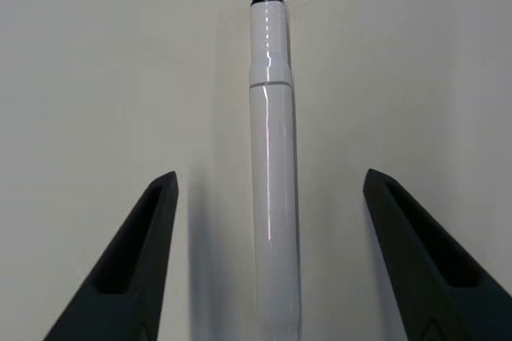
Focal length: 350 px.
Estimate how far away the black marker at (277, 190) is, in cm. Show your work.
Actual span ≈ 1.8 cm
Edge pixels: (252, 191), (296, 190)
Span in pixels = √((296 - 252)² + (191 - 190)²) = 44 px
Depth = focal length × actual span / span in pixels = 350 × 1.8 / 44 = 14.3 cm
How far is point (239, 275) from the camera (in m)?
0.149
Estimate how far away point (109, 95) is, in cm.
16.2
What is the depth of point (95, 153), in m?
0.163
